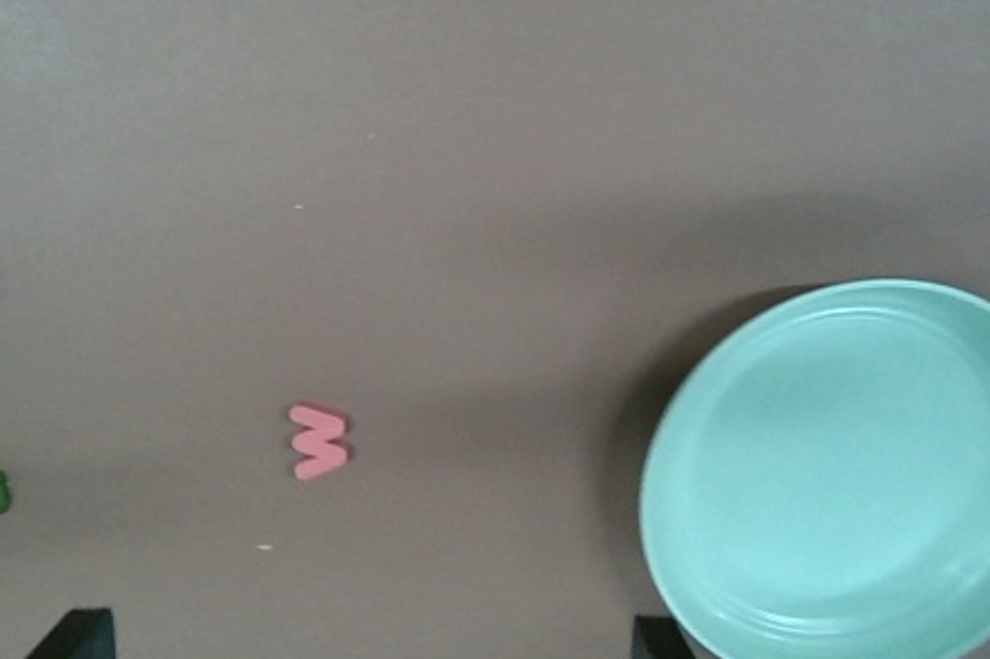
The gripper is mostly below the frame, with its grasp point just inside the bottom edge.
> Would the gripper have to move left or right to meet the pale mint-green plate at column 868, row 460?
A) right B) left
A
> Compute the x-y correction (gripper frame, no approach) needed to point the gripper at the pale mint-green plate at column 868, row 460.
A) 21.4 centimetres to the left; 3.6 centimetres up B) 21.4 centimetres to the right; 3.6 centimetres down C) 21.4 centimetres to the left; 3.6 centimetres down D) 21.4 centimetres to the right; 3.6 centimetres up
B
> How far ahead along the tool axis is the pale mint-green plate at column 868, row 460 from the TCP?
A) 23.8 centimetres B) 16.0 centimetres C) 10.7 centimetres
A
